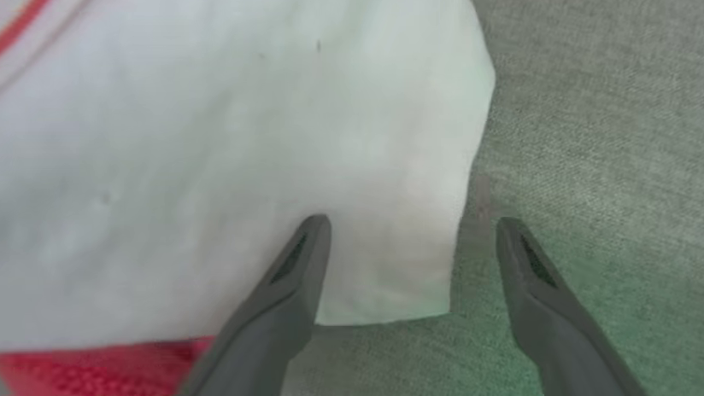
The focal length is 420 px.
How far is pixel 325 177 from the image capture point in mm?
109

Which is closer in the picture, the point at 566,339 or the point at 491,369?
the point at 566,339

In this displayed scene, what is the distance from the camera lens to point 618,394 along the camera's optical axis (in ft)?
0.194

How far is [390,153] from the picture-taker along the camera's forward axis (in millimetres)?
110

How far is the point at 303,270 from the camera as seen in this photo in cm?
9.3

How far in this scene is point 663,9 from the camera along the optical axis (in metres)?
0.102

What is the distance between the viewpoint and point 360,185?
111 mm

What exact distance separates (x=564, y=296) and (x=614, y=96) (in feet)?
0.200

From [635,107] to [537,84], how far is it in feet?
0.086

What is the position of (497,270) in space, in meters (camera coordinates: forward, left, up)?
(0.109, -0.038, -0.019)

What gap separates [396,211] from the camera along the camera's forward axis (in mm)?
110

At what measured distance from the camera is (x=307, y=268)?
9.4 cm

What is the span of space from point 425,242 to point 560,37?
0.222 ft

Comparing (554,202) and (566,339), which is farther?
(554,202)

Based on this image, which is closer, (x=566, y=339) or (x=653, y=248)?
(x=566, y=339)

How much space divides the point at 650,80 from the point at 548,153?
34mm

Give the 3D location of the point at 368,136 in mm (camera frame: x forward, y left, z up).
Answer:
(108, -4, 16)

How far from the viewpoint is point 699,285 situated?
0.098 meters

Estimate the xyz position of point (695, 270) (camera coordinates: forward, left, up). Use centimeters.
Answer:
(9.8, -8.6, -1.9)

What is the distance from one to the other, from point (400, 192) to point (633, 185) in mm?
61

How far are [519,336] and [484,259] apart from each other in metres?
0.027
